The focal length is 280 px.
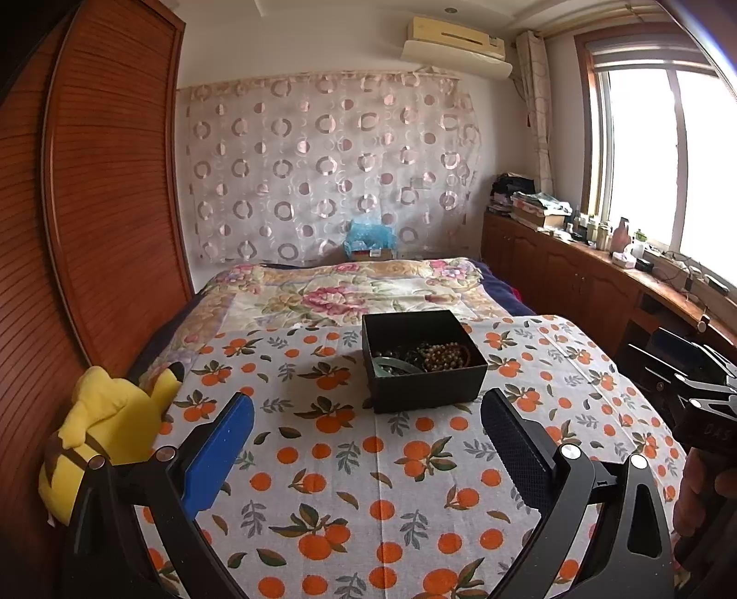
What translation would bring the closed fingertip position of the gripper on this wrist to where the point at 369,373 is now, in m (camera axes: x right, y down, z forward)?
(0.002, 0.038, 0.210)

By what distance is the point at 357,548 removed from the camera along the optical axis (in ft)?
0.557

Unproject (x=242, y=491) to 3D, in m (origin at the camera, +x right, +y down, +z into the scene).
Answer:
(-0.118, 0.166, 0.208)

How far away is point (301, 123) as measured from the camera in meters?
1.651

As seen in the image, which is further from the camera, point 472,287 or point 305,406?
point 472,287

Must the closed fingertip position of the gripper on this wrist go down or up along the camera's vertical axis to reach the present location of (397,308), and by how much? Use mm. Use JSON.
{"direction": "up", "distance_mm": 53}

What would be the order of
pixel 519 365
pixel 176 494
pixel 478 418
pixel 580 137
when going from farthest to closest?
pixel 580 137 > pixel 519 365 > pixel 478 418 > pixel 176 494

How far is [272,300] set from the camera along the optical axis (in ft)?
3.931

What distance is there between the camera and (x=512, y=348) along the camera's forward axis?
407 millimetres

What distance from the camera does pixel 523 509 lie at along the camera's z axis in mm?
185

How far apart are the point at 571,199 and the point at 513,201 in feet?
1.582

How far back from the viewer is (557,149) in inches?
60.99

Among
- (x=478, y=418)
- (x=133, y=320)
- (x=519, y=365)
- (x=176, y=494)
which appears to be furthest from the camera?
(x=133, y=320)

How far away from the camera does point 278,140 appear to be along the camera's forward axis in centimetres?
168.3

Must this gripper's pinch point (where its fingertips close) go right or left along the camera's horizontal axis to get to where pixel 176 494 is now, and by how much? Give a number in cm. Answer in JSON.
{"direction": "left", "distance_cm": 4.7}

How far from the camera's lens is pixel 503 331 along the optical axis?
17.67 inches

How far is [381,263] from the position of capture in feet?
4.848

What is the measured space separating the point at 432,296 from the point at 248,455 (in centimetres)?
105.9

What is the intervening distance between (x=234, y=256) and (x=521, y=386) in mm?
2186

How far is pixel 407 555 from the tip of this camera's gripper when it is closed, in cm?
16.5

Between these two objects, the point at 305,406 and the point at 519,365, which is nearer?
the point at 305,406

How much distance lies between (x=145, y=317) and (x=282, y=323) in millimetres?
540

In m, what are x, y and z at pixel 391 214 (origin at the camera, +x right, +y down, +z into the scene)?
(0.180, -0.765, 2.097)

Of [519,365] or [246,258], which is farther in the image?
[246,258]

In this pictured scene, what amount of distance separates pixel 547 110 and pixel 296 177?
202.9 centimetres

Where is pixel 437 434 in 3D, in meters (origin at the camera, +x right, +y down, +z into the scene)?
(0.074, 0.128, 0.276)

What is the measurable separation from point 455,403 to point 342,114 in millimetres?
2061
